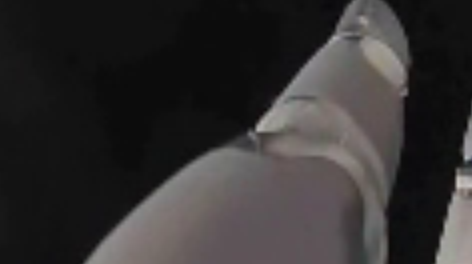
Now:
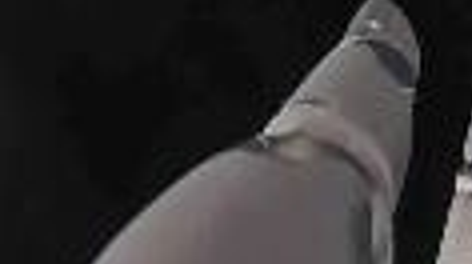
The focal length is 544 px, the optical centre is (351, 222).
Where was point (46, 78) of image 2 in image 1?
[67, 61]
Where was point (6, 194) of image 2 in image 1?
[27, 175]
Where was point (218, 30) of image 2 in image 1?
[237, 13]
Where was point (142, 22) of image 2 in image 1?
[162, 6]
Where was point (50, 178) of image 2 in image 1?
[71, 159]
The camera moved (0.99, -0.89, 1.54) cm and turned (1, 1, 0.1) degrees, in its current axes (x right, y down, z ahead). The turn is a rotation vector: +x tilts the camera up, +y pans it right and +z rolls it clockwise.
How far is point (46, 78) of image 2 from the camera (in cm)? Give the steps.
In image 1: (67, 61)
Lens distortion: too large to triangulate
Estimated depth ≈ 67.8 cm
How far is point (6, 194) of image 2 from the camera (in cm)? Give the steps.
In image 1: (27, 175)
Lens distortion: too large to triangulate
Estimated depth ≈ 66.5 cm
